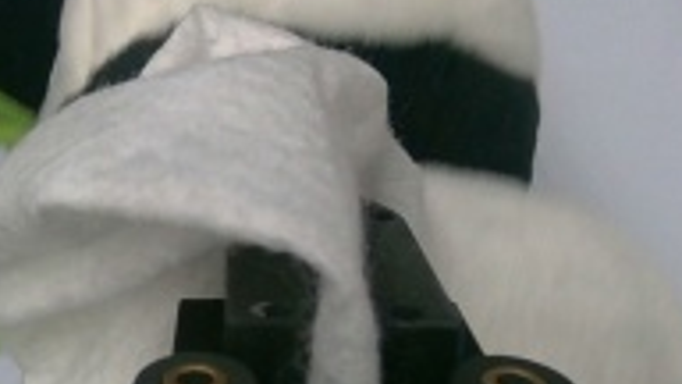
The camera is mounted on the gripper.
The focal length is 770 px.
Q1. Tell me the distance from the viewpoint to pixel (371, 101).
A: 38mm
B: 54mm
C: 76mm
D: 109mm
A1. D

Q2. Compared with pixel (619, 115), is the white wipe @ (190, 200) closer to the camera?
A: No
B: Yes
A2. B

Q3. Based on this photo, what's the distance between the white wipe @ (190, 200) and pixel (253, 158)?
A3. 9mm

